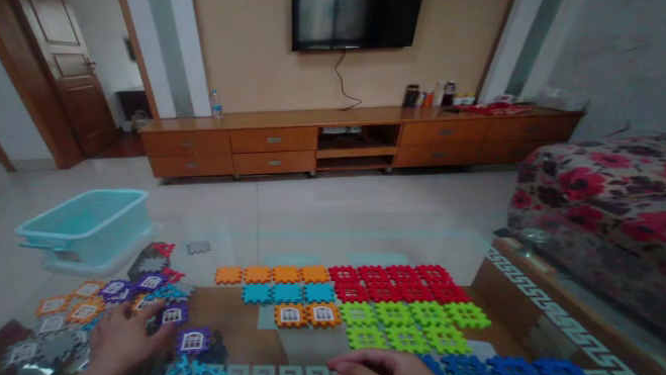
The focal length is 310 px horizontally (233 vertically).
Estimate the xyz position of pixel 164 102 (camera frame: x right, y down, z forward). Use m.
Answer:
(-1.139, -0.768, 1.967)

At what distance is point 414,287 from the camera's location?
60.4cm

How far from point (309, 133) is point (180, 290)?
149.2 centimetres

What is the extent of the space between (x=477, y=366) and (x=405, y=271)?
218mm

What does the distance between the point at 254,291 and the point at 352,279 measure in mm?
188

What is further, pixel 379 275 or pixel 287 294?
pixel 379 275

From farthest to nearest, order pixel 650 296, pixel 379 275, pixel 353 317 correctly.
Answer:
1. pixel 650 296
2. pixel 379 275
3. pixel 353 317

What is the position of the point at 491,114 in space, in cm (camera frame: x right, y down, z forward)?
(89.2, -56.0, 211.6)

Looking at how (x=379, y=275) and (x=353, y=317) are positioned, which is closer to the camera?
(x=353, y=317)

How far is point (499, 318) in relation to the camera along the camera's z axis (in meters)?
0.929

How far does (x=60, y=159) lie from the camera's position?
2201 millimetres

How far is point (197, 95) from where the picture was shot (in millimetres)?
1915

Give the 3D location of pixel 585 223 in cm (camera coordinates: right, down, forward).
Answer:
(74.3, 14.8, 113.4)

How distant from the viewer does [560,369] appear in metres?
0.475

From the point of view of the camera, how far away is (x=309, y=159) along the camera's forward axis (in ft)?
6.452

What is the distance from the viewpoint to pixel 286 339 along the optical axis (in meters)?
0.657

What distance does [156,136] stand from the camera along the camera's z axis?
1.796m

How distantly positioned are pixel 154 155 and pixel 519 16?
236.6cm

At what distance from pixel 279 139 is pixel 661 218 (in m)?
1.501

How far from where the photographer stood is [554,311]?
0.596m

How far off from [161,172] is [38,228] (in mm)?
1539

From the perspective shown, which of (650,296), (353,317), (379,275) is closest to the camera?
(353,317)
